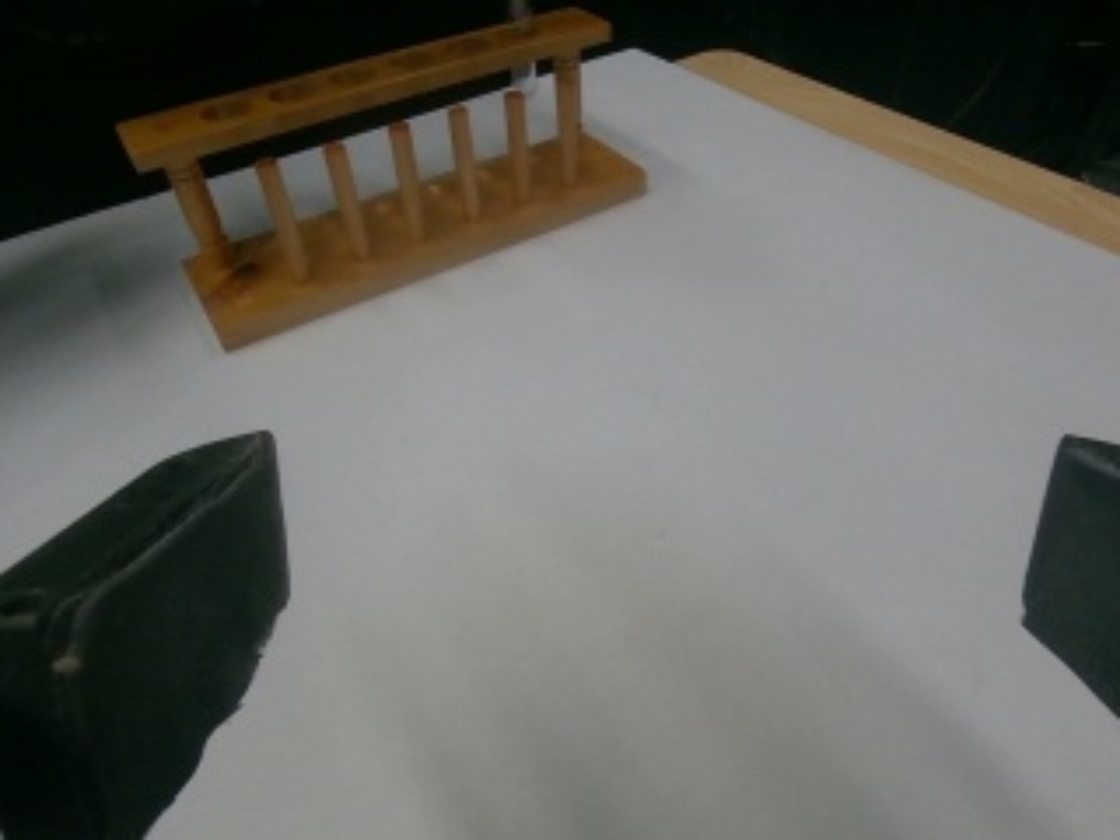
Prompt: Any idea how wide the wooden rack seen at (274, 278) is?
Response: approx. 10.4 centimetres

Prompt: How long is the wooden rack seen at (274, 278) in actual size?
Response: approx. 20.0 centimetres

